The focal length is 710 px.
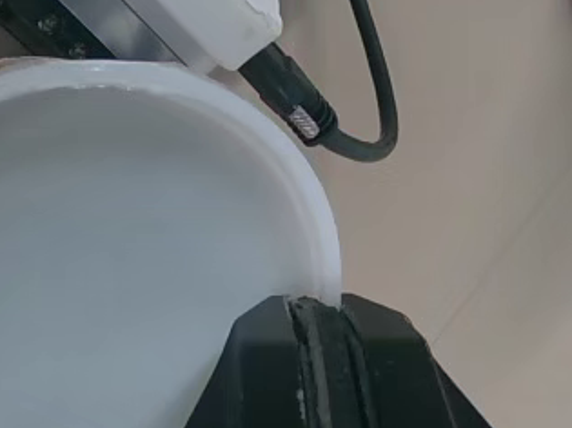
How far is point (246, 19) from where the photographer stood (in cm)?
12.9

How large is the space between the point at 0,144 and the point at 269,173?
0.109 feet

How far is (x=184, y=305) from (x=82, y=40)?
7.0 cm

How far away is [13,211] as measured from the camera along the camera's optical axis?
8.5 cm

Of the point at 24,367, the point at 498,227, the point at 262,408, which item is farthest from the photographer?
the point at 498,227

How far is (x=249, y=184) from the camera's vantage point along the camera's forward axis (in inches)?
3.71

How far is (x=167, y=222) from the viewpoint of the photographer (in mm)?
94

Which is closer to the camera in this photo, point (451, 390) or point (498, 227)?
point (451, 390)

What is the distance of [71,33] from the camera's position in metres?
0.141

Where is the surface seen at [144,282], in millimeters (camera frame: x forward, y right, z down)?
(95, -19, 9)

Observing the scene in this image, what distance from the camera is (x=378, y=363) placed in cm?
7.1

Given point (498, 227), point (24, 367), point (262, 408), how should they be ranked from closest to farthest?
1. point (262, 408)
2. point (24, 367)
3. point (498, 227)

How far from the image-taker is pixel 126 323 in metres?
0.095

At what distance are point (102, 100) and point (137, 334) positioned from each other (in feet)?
0.108

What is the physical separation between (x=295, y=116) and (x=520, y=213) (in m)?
0.215

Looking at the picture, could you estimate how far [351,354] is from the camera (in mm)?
73

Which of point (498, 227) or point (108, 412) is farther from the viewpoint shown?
point (498, 227)

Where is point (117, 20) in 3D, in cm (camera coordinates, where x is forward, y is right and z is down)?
(13.2, -3.2, -3.6)

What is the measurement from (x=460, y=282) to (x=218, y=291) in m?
0.264

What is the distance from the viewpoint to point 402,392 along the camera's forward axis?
68 millimetres

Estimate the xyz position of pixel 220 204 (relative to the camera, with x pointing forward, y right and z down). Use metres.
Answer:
(0.095, -0.009, -0.001)

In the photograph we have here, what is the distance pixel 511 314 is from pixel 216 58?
279 millimetres
